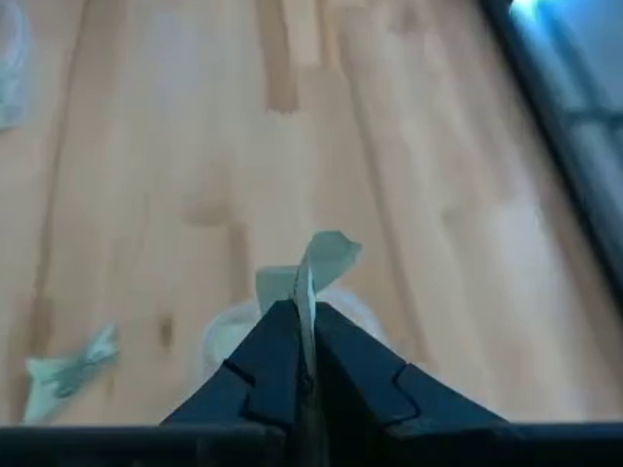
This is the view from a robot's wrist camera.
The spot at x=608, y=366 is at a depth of 309 millimetres.
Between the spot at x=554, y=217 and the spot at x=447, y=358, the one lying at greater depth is the spot at x=554, y=217.
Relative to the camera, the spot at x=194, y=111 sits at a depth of 347 millimetres.
